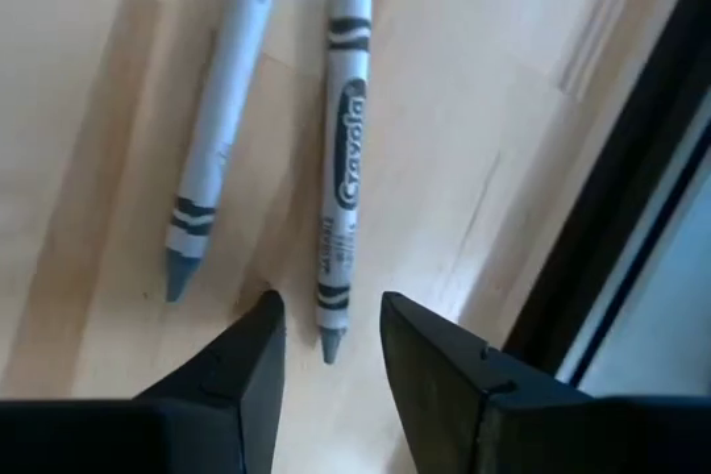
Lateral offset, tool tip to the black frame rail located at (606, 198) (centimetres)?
8.8 centimetres to the right
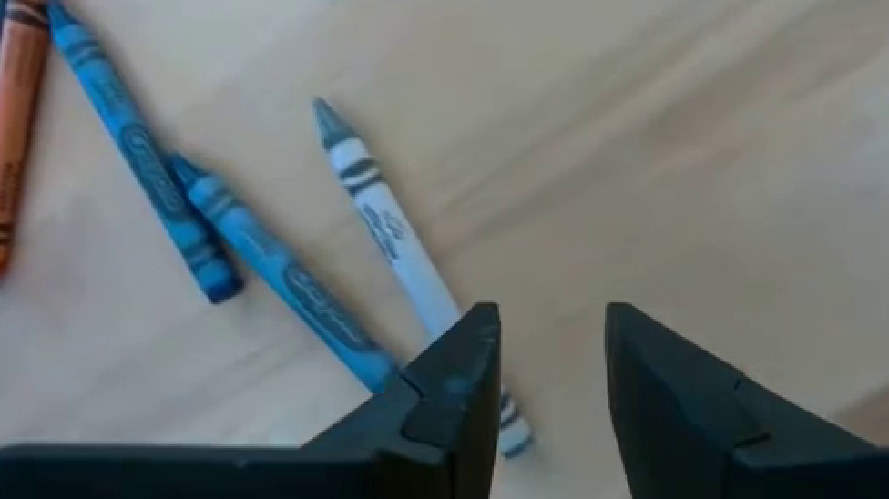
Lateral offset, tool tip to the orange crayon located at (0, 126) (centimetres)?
14.4 centimetres to the left
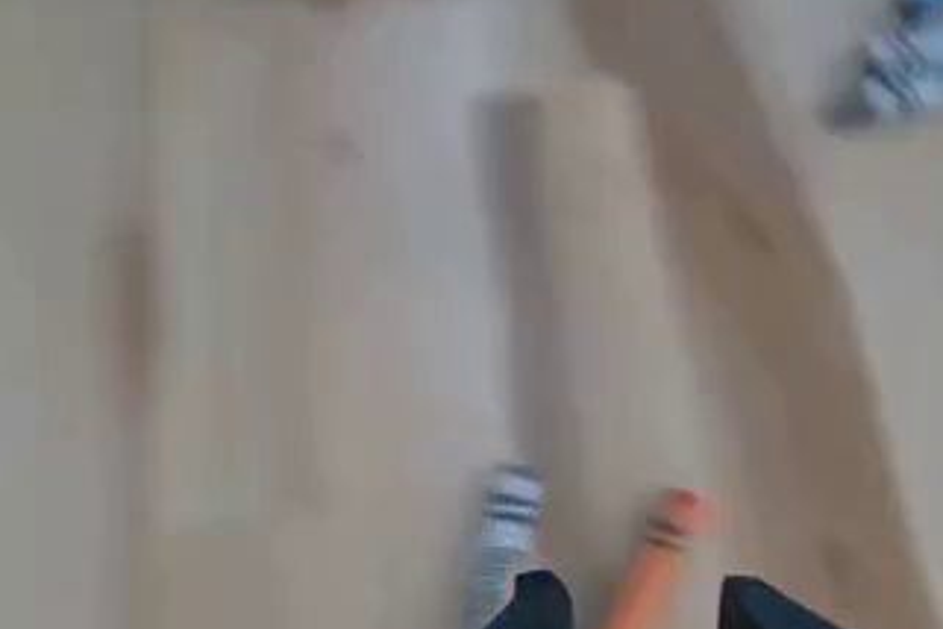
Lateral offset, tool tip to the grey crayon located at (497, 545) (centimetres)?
2.7 centimetres to the left
